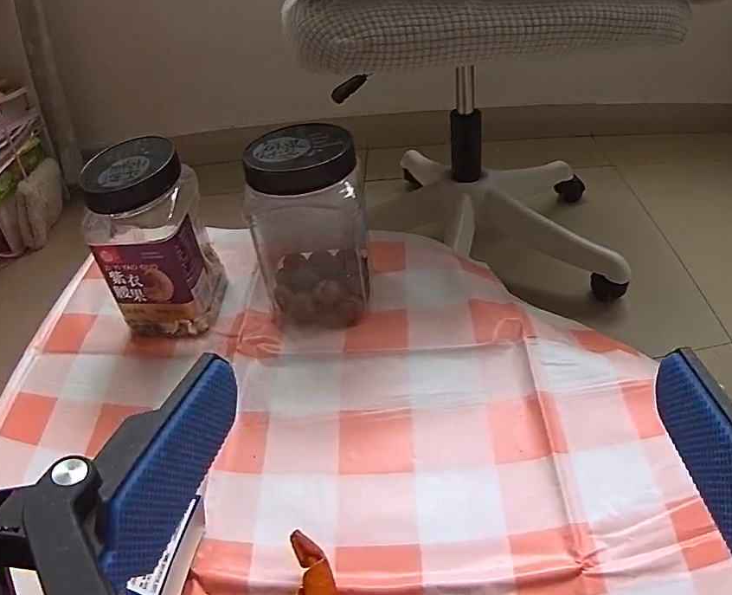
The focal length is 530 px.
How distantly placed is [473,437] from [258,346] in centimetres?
20.5

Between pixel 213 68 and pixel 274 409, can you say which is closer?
pixel 274 409

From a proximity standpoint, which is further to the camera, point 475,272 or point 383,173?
point 383,173

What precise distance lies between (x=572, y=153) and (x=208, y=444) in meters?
1.296

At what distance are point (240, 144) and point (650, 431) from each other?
4.086 ft

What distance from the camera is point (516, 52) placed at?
1.492 feet

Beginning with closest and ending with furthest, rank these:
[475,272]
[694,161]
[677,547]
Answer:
[677,547]
[475,272]
[694,161]

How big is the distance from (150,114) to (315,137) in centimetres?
107.8

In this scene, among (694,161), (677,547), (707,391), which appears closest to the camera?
(707,391)

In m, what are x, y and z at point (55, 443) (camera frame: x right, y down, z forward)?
(-0.280, 0.139, 0.410)

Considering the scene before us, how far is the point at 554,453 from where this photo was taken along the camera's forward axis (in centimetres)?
35.6

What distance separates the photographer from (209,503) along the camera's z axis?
14.27 inches

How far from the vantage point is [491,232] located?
1.004 m

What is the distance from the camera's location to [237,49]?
118.8 cm

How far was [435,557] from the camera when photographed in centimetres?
31.6

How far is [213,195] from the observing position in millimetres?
1271

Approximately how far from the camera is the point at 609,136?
1268 mm

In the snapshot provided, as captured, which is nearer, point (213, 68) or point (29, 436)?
point (29, 436)

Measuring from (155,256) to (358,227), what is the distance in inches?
6.93

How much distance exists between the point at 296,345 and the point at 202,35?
102.5 centimetres

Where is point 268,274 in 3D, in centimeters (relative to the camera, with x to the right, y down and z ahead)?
(-8.4, -1.8, 45.6)

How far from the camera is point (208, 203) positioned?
1.245 m

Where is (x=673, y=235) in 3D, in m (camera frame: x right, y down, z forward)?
(0.609, -0.109, 0.932)
